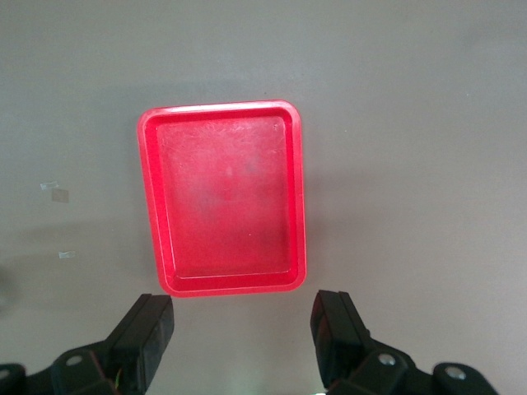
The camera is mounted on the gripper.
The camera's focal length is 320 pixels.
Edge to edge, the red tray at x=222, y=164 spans 26.3 centimeters.
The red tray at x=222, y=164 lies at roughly 55.1 centimeters from the camera.
